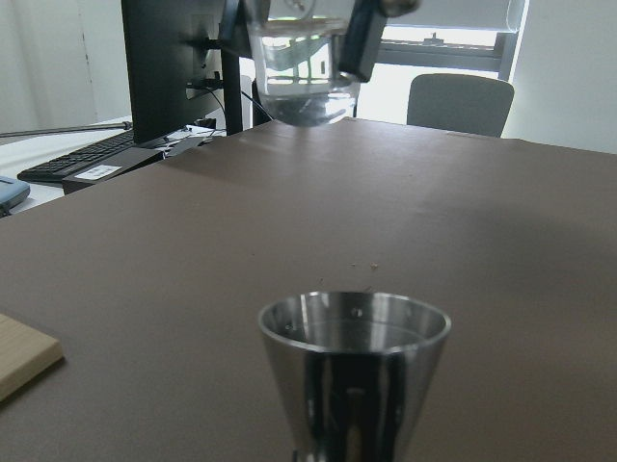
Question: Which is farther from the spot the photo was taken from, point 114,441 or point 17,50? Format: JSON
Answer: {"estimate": "point 17,50"}

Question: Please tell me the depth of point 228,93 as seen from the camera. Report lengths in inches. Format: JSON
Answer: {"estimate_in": 44.9}

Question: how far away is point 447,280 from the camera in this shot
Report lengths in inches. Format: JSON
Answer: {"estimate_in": 19.9}

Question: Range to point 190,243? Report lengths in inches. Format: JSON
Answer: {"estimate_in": 24.2}

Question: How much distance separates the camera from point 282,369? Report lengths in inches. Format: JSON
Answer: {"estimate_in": 4.0}

